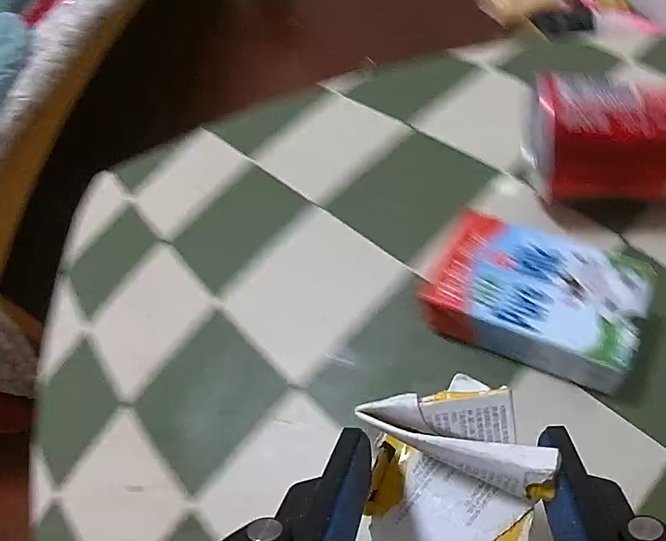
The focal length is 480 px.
What is the distance between the crumpled wrapper at [448, 486] and the can at [642, 149], measured point to point? Answer: 17.4 centimetres
How far does the surface at [242, 330] lie from the point of view of this shot? Answer: 25.5 centimetres
I want the depth gap: how far behind the can at [642, 149] is the surface at [269, 339]? Answer: 6.6 centimetres
Depth estimate for the crumpled wrapper at [448, 486], please. Answer: 11.2 centimetres
The surface at [464, 36] — depth? Answer: 109.0 centimetres
Looking at this photo, what's the depth of the surface at [231, 139]? Answer: 35.6 centimetres
